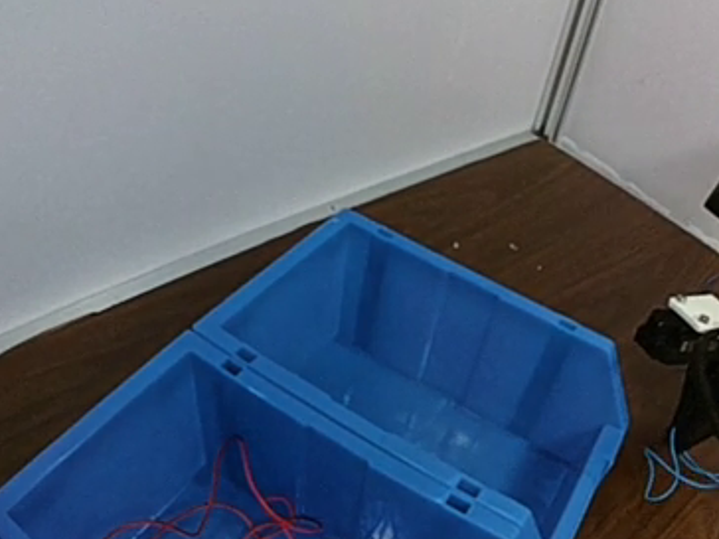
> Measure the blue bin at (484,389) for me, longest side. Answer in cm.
24.1
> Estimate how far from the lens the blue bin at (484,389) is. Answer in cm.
46.2
